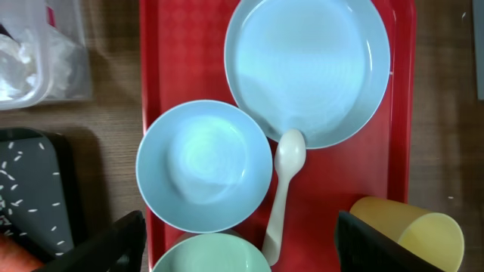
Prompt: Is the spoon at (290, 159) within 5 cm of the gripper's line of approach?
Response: No

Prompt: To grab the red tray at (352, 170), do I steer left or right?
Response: Going by the photo, right.

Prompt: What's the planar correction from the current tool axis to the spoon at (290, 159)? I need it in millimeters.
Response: To center the spoon at (290, 159) on the tool axis, the gripper moves 49 mm to the right and 59 mm down.

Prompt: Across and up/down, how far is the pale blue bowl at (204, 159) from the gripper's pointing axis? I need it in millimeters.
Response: Move 39 mm to the left and 64 mm down.

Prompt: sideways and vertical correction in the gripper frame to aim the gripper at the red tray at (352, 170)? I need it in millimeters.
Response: The sideways and vertical offset from the gripper's axis to the red tray at (352, 170) is 133 mm to the right and 94 mm down.

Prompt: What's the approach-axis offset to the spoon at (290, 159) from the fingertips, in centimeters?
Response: Still 14.4 cm.

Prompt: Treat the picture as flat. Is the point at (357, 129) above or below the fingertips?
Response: The point at (357, 129) appears above the fingertips in the picture.

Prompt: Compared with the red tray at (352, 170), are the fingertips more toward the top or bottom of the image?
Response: The fingertips are nearer the bottom of the image than the red tray at (352, 170).

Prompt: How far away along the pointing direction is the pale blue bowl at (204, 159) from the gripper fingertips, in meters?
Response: About 0.152 m along the axis.

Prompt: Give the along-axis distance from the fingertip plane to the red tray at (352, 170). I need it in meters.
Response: Around 0.177 m forward.

